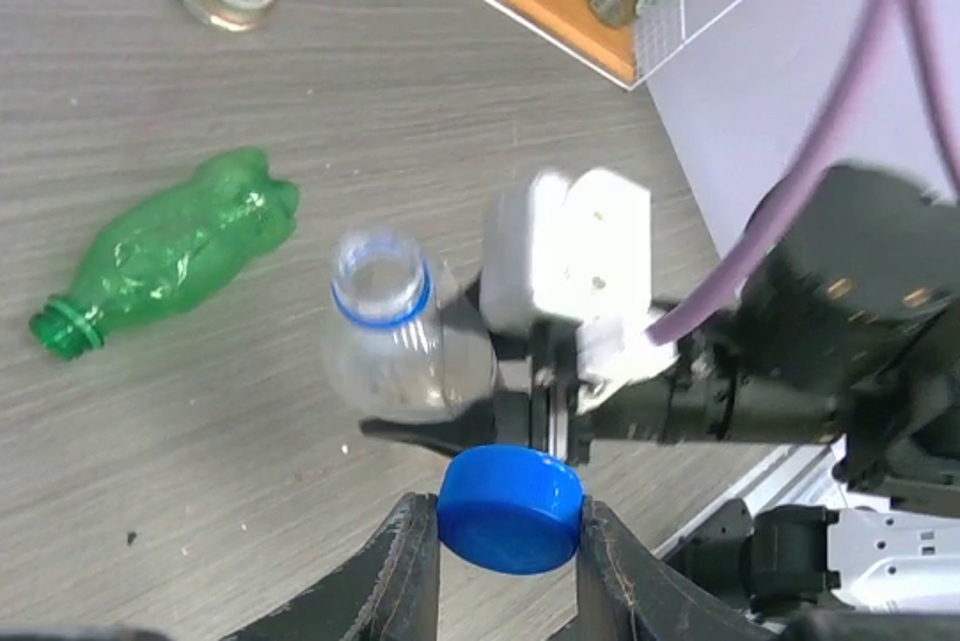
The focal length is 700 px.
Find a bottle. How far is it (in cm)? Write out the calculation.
Pixel: (169, 253)
Edges: (37, 337), (283, 181)
Size in the image = sqrt((283 - 37)^2 + (337 - 181)^2) = 291 px
True size ≈ 14.6 cm
Distance = focal length * true size / size in the image = 700 * 14.6 / 291 = 35.1 cm
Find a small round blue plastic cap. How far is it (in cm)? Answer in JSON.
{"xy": [508, 510], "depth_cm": 13.1}
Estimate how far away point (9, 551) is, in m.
0.332
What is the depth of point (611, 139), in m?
0.706
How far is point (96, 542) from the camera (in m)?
0.355
